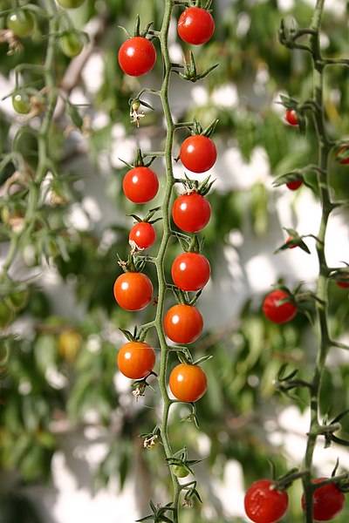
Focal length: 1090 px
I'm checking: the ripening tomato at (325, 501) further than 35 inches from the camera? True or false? False
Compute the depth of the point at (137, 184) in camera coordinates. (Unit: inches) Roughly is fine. Roughly 25 inches
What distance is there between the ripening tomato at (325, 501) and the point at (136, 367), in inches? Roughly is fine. Roughly 6 inches
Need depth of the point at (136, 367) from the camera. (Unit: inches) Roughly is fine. Roughly 24 inches
